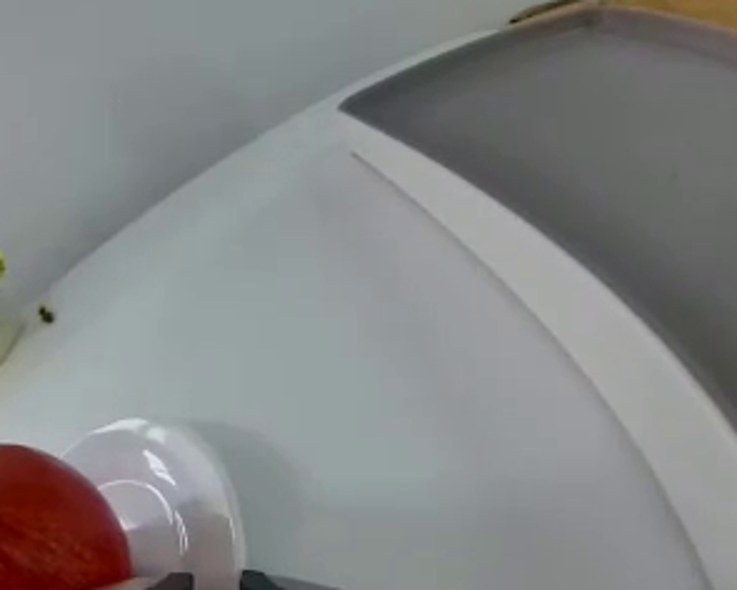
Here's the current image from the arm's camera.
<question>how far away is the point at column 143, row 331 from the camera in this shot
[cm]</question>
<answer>22.6 cm.</answer>
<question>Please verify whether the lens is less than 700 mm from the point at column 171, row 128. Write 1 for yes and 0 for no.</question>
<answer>1</answer>
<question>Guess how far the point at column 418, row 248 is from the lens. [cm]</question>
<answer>18.8 cm.</answer>
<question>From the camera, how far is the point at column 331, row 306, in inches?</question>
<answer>7.0 in.</answer>
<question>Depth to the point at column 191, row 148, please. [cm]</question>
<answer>54.8 cm.</answer>
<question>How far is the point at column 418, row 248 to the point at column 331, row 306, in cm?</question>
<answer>4.9 cm.</answer>
